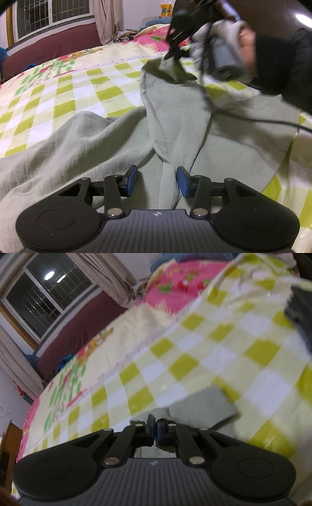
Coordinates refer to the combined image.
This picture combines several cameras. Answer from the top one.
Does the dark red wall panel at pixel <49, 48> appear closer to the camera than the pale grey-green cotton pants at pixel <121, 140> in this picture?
no
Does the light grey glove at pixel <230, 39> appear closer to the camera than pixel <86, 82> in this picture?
yes
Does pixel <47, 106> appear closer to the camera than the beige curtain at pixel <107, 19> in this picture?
yes
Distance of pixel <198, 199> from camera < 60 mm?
no
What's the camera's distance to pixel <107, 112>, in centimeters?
25.4 cm or so.
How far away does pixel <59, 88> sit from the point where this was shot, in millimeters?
Estimated at 350 mm.
